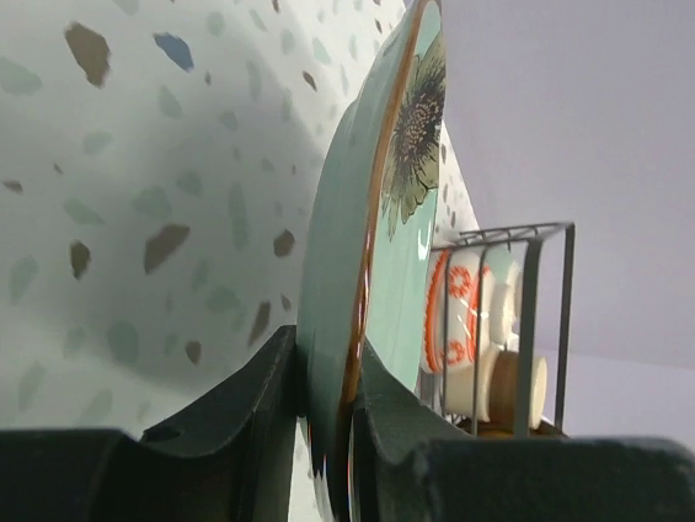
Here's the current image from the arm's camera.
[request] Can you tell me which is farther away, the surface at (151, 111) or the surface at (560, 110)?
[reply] the surface at (560, 110)
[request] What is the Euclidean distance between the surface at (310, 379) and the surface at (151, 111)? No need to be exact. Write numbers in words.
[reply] one hundred thirty-two millimetres
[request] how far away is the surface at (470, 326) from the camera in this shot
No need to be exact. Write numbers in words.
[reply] three hundred sixty-five millimetres
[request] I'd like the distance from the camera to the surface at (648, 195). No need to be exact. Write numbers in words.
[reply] five hundred nine millimetres
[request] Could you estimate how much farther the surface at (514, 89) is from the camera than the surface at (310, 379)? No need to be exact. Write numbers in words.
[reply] three hundred thirty-five millimetres
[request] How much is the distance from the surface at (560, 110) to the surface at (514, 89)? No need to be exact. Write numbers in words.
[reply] forty-nine millimetres
